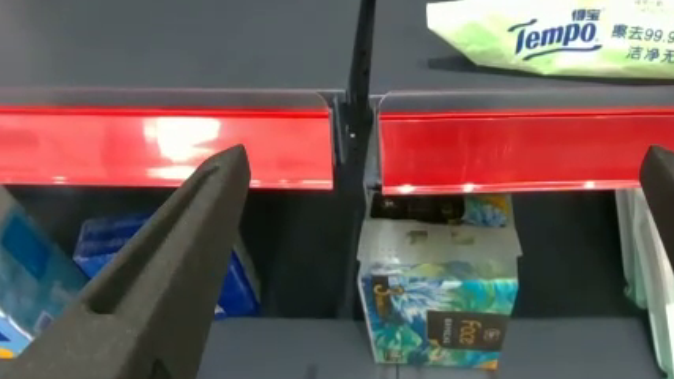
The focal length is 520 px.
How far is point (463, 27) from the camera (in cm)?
22.8
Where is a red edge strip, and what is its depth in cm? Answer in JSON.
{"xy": [86, 147], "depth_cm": 25.0}
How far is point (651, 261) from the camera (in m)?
0.581
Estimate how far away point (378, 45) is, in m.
0.270
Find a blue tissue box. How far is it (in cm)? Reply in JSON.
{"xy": [108, 231], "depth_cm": 51.6}
